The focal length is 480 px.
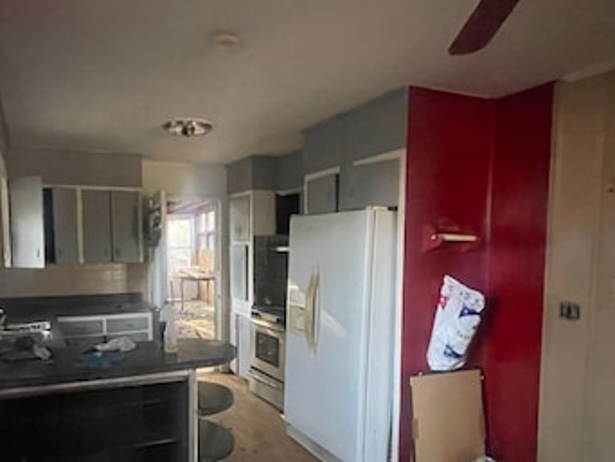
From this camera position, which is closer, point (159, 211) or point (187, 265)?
point (159, 211)

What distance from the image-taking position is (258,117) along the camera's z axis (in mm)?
3431

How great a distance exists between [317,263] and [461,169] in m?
1.01

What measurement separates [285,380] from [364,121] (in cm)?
200

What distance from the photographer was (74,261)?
414 cm

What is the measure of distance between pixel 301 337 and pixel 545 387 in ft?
4.79

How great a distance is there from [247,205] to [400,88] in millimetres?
2195

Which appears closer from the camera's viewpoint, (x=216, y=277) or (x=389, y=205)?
(x=389, y=205)

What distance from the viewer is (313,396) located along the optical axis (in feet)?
10.7

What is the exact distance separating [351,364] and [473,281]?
94cm

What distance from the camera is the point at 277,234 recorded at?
15.2 ft

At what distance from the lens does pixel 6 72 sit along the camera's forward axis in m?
2.32

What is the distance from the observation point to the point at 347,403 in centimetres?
296

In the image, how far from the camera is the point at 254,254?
4.59 meters

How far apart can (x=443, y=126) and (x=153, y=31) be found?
179cm

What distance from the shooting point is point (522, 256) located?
3115 millimetres

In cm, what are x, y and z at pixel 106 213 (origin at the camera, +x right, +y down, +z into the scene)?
(-195, -17, 435)

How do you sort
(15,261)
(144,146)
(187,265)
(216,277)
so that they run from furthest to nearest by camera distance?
(187,265) > (216,277) > (144,146) > (15,261)

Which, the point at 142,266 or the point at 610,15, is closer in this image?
the point at 610,15

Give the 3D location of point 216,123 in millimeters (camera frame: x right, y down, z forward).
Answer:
(-695, -771, 3515)

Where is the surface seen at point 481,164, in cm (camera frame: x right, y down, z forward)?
(100, -37, 325)

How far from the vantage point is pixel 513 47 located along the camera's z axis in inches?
98.8

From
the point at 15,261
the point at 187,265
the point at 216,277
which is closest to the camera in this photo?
the point at 15,261
